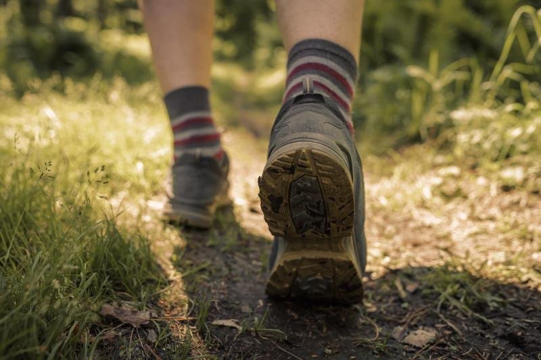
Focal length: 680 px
The true width of the muddy boot sole at x=307, y=192 is 9 cm.
To fit around the hiking boot at x=313, y=202, the fingers should spread 9 cm.
The distance from the camera to the muddy boot sole at x=307, y=192 is 59 cm.
